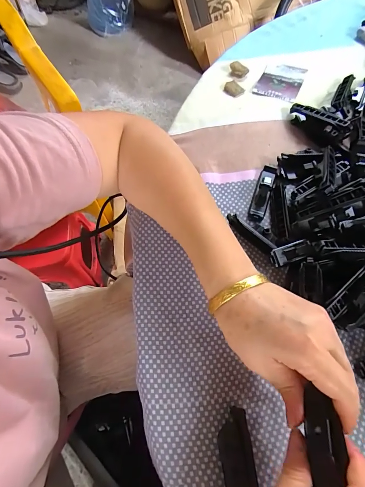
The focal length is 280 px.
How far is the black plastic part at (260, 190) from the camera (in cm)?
32.5
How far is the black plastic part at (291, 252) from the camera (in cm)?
27.9
